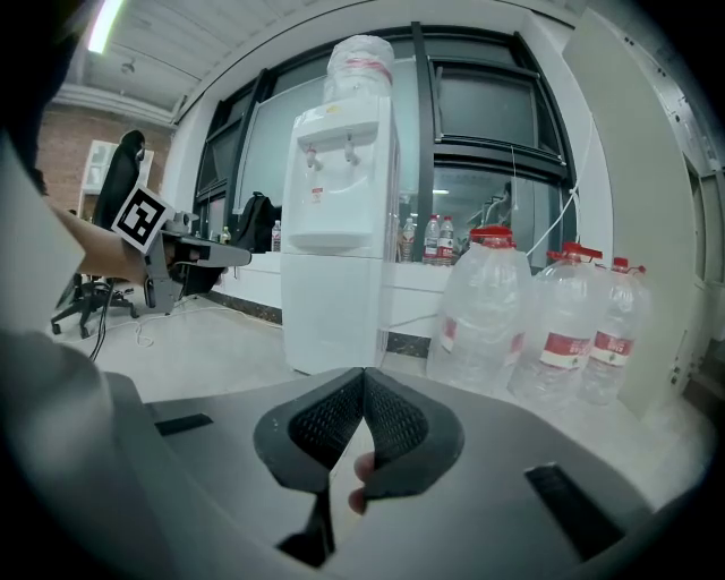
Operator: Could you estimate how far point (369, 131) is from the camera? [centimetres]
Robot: 34.8
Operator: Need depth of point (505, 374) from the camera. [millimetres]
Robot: 357
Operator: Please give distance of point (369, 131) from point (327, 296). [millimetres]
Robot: 437
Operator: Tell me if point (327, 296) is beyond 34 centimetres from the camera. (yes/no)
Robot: Yes
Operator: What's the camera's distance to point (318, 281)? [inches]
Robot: 17.2
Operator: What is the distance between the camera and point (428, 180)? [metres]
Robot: 0.794
